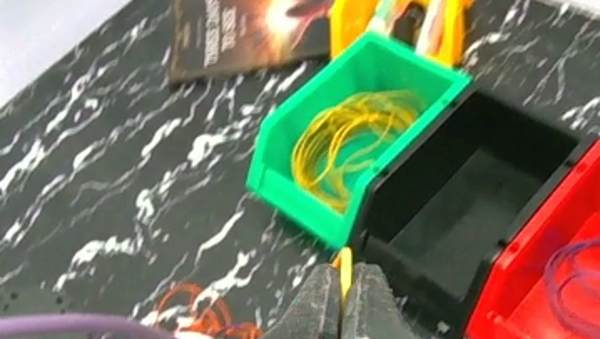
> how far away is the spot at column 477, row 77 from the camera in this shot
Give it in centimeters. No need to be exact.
The spot at column 477, row 77 sits about 72 cm away.
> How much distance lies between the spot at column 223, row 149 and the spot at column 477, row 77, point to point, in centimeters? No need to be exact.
~26 cm
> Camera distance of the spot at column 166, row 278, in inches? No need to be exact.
It's about 26 in away.
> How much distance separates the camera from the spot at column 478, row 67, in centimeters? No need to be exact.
I'd estimate 73 cm.
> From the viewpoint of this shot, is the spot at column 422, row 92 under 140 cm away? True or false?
true
